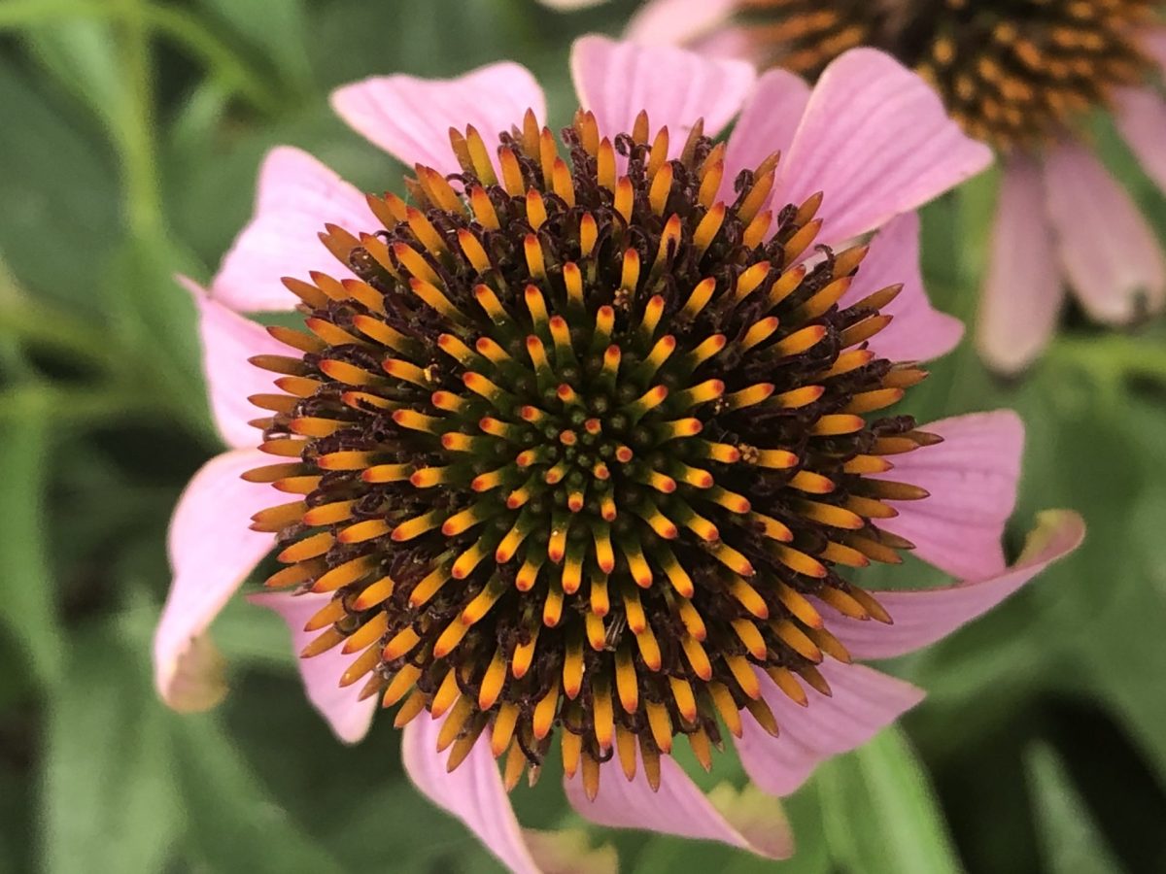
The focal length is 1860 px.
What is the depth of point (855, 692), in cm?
10.2
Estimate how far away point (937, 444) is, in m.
0.105
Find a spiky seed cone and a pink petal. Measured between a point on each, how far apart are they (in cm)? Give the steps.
Spiky seed cone: pixel (584, 449), depth ≈ 10.2 cm
Pink petal: pixel (954, 599), depth ≈ 10.0 cm
Offset in the image plane ≈ 2.1 cm
Depth offset = 10.2 − 10.0 = 0.2 cm
Distance = √(offset in the image plane² + depth offset²) = √(2.1² + 0.2²) = 2.1 cm
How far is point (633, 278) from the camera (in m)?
0.100
